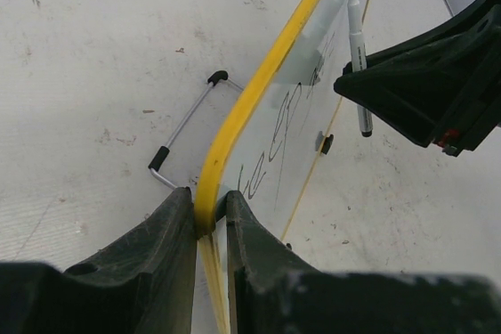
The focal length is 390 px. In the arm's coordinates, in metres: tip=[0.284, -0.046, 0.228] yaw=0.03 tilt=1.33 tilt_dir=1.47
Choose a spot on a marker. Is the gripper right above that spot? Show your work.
Marker: at (353, 2)
Going straight down, the gripper lands at: (208, 197)
Offset right in the image ≈ 0.092 m
Offset up in the image ≈ 0.136 m
Image right, in the arm's axes = (cos(yaw), sin(yaw)) = (cos(0.03), sin(0.03)) = (1.000, 0.030)
Image up, in the arm's axes = (-sin(yaw), cos(yaw)) = (-0.030, 1.000)
Move = offset right · image right + offset up · image up = 0.092 · (1.000, 0.030) + 0.136 · (-0.030, 1.000) = (0.088, 0.139) m
New position = tip + move = (0.284, -0.046) + (0.088, 0.139) = (0.372, 0.093) m
Distance to move = √(0.088² + 0.139²) = 0.165 m
Lined up (within 0.02 m)? 0.165 ≥ 0.02, so no
